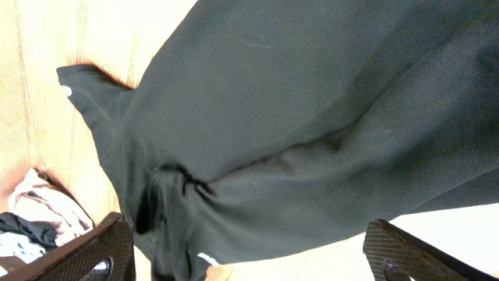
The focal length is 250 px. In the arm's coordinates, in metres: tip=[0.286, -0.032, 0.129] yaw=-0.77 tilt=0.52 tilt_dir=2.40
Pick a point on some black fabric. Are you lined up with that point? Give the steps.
Black fabric: pixel (304, 121)
Going straight down, the gripper lands at: (334, 119)
Offset right in the image ≈ -0.025 m
Offset up in the image ≈ -0.007 m
Image right, in the arm's axes = (cos(yaw), sin(yaw)) = (cos(-0.77), sin(-0.77)) = (0.718, -0.696)
Image up, in the arm's axes = (-sin(yaw), cos(yaw)) = (0.696, 0.718)
Move = offset right · image right + offset up · image up = -0.025 · (0.718, -0.696) + (-0.007) · (0.696, 0.718) = (-0.023, 0.012) m
Goal = tip + move = (0.286, -0.032) + (-0.023, 0.012) = (0.263, -0.020) m
Distance to move = √((-0.023)² + 0.012²) = 0.026 m
Lined up (within 0.02 m)? 0.026 ≥ 0.02, so no
